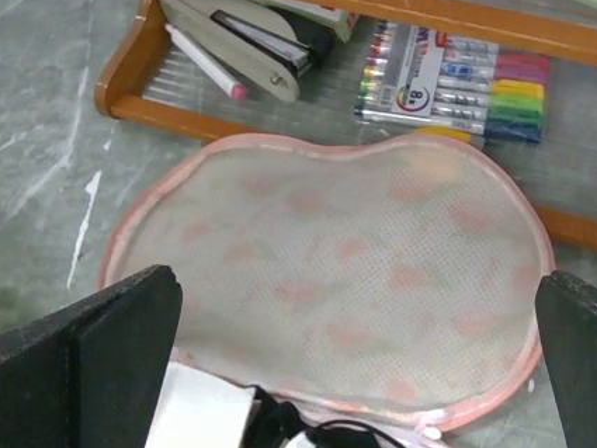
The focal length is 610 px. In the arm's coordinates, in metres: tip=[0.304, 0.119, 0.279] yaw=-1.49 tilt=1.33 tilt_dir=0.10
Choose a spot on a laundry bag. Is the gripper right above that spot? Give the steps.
Laundry bag: pixel (358, 254)
Going straight down, the gripper lands at: (407, 426)
Error right in the image ≈ -0.031 m
Error up in the image ≈ 0.111 m
Image right, in the arm's axes = (cos(yaw), sin(yaw)) = (cos(-1.49), sin(-1.49)) = (0.081, -0.997)
Image up, in the arm's axes = (-sin(yaw), cos(yaw)) = (0.997, 0.081)
Move = error right × image right + error up × image up = -0.031 × (0.081, -0.997) + 0.111 × (0.997, 0.081) = (0.108, 0.040) m
Target = tip + move = (0.304, 0.119) + (0.108, 0.040) = (0.412, 0.159) m
Length of the move = √(0.108² + 0.040²) = 0.115 m
Lined up (within 0.02 m)? 0.115 ≥ 0.02, so no
